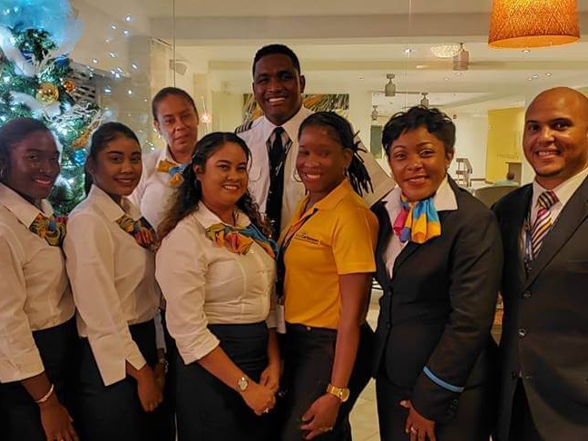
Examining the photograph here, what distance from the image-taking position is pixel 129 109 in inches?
186

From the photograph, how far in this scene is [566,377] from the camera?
5.24 ft

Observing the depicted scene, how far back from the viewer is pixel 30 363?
1.68 metres

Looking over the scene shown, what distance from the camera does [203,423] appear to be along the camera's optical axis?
1.79 meters

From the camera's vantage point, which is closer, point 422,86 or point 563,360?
point 563,360

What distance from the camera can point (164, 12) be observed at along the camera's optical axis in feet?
16.0

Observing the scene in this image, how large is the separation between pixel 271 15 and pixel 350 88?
1.08 metres

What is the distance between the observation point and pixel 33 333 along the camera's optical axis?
69.4 inches

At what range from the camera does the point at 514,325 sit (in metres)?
1.68

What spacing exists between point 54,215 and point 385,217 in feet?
3.62

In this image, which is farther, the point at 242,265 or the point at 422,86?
the point at 422,86

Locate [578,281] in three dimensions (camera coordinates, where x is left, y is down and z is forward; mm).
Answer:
(-747, 161, 1558)

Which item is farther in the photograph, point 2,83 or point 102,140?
point 2,83

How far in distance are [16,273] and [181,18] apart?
3868 millimetres

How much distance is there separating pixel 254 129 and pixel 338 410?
127cm

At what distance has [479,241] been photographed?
1612mm

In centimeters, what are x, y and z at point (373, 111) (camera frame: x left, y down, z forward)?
(-77, -106, 565)

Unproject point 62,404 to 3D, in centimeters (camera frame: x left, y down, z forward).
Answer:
(75, 59, 183)

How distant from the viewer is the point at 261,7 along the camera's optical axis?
511cm

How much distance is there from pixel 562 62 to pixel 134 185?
5406mm

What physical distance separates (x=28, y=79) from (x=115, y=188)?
1008 millimetres

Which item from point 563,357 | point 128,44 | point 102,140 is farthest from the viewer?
point 128,44

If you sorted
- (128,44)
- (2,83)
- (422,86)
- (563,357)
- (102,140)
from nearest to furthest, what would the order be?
(563,357)
(102,140)
(2,83)
(128,44)
(422,86)
